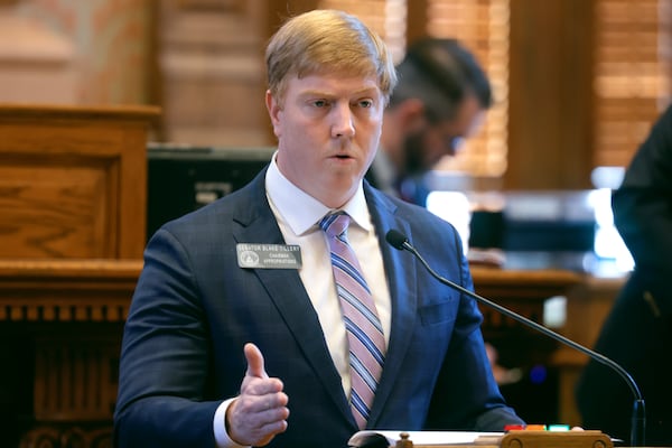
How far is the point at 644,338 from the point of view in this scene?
7.36 metres

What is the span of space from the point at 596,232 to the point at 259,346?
11341mm

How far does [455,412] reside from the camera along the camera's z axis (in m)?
5.36

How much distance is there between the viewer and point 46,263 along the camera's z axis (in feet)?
22.0

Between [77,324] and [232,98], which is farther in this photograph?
[232,98]

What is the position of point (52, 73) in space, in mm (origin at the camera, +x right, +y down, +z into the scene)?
(-1469, -779, 13352)

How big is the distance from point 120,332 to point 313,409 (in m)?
2.00

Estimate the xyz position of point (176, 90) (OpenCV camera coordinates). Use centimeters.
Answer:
(-85, -71, 1370)

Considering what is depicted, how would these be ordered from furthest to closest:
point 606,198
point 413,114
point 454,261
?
1. point 606,198
2. point 413,114
3. point 454,261

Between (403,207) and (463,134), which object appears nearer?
(403,207)

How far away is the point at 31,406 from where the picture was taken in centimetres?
674

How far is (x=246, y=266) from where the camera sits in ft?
16.6

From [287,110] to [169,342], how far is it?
578 millimetres

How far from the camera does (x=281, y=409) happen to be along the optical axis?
410cm

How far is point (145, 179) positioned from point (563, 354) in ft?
17.4

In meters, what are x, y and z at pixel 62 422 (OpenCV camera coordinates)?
(-0.71, 0.51, 6.67)

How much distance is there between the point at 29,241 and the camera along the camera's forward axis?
774cm

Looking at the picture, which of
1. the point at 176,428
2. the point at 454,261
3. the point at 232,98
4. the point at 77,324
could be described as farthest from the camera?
the point at 232,98

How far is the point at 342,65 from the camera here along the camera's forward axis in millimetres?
4984

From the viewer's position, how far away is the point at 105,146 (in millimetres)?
7816

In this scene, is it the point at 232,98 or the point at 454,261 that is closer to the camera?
the point at 454,261

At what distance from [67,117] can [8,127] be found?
183 mm

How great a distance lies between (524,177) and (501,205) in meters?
0.23
